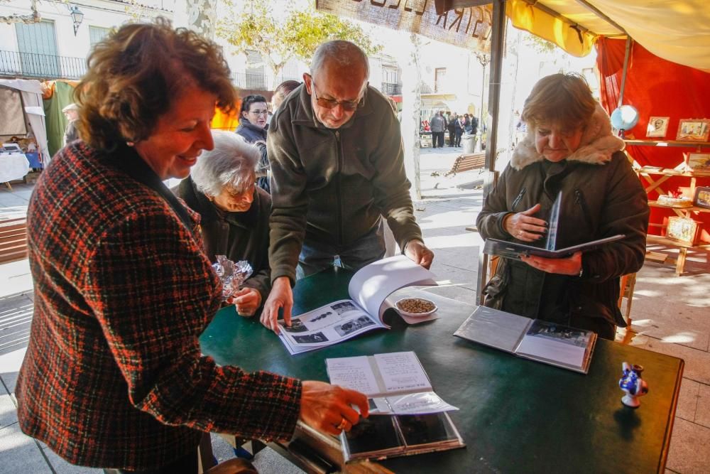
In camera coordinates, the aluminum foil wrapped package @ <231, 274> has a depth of five feet.
